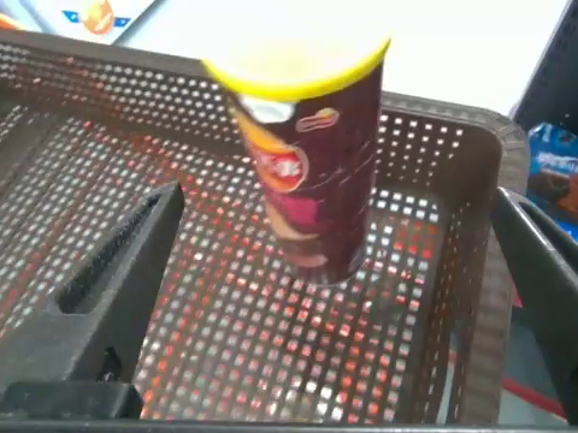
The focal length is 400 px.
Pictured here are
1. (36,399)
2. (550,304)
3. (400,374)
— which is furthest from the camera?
(400,374)

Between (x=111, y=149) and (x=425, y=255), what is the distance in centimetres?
33.7

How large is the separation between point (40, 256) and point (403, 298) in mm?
338

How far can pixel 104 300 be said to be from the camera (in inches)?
3.36

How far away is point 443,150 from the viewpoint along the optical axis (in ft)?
1.08

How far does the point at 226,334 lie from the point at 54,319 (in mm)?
263

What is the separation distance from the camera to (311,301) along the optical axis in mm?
337

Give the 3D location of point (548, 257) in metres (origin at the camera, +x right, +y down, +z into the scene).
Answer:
(0.063, 0.010, 0.095)

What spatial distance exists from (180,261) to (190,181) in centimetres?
8.5

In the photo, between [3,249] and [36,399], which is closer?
[36,399]

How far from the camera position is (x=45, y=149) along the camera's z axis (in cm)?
44.2

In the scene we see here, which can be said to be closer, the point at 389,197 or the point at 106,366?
the point at 106,366

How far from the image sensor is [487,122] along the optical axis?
0.979 feet

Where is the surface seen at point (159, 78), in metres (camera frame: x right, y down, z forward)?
(-0.117, -0.125, 0.367)

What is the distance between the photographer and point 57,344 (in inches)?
2.98

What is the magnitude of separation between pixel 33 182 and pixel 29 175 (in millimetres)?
11

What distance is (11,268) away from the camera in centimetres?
38.4

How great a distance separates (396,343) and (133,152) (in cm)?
32.2

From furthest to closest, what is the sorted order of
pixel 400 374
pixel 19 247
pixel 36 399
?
1. pixel 19 247
2. pixel 400 374
3. pixel 36 399

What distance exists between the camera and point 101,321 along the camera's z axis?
8.1 centimetres

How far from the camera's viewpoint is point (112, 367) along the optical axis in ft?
0.29

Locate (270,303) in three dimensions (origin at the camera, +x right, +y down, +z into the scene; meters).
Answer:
(-0.016, 0.074, 0.340)

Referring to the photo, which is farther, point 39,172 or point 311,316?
point 39,172
